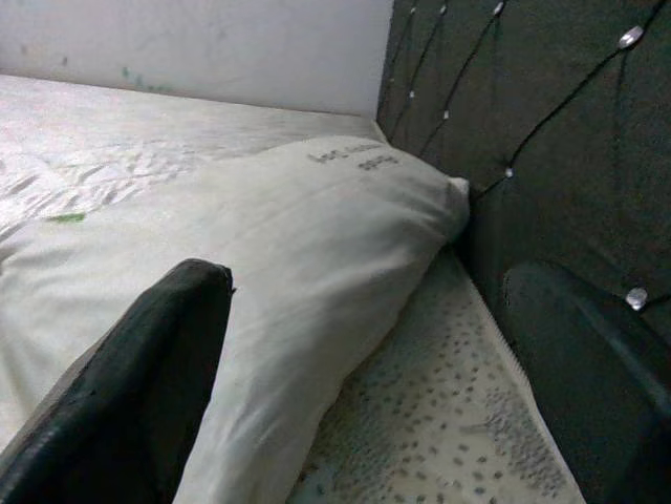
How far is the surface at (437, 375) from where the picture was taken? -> About 43.6 cm
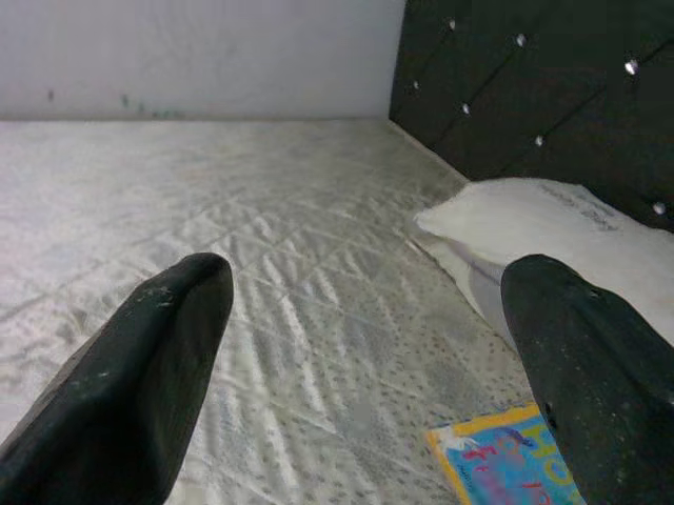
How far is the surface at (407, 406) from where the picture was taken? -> About 52.0 cm
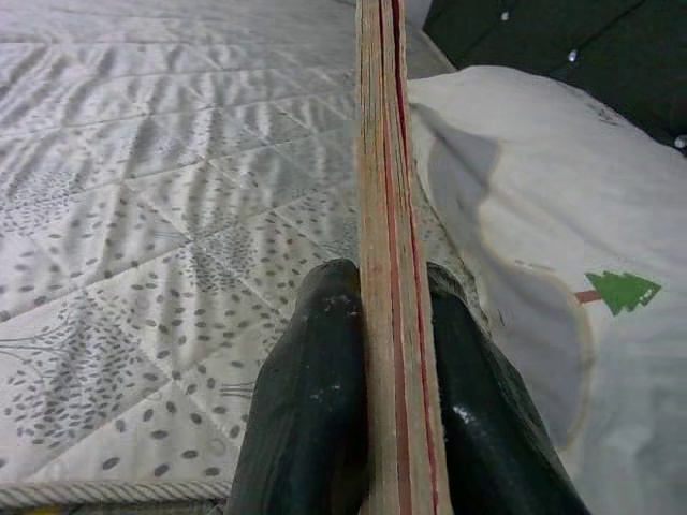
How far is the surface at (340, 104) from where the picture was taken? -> About 71.1 cm
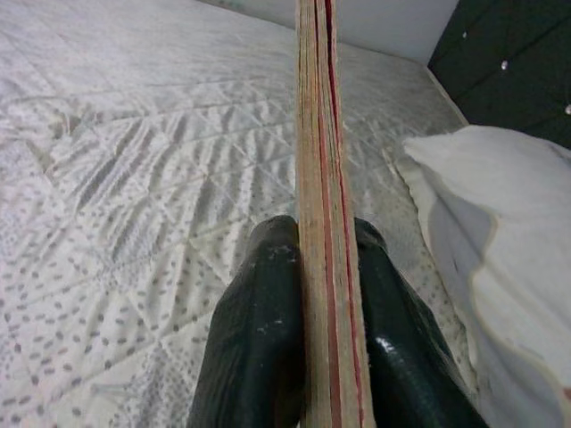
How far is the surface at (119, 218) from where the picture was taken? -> About 44.8 cm
